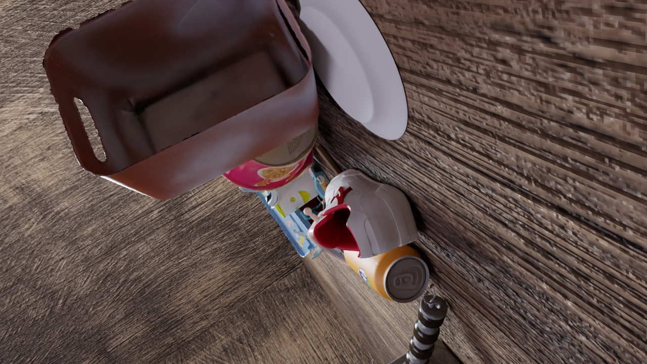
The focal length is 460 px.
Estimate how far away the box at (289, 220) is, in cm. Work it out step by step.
Endpoints: (261, 192), (305, 256)
True size ~ 18.6 cm
Apparent size = sqrt((305 - 261)**2 + (256 - 192)**2) = 78 px
Distance = focal length * true size / apparent size = 460 * 18.6 / 78 = 109.7 cm
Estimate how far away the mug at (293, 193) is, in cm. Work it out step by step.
Endpoints: (267, 204), (314, 179)
True size ~ 11.4 cm
Apparent size = sqrt((314 - 267)**2 + (204 - 179)**2) = 53 px
Distance = focal length * true size / apparent size = 460 * 11.4 / 53 = 98.9 cm
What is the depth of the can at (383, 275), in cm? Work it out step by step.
Endpoints: (348, 265), (426, 265)
True size ~ 11.6 cm
Apparent size = 426 - 348 = 78 px
Distance = focal length * true size / apparent size = 460 * 11.6 / 78 = 68.4 cm
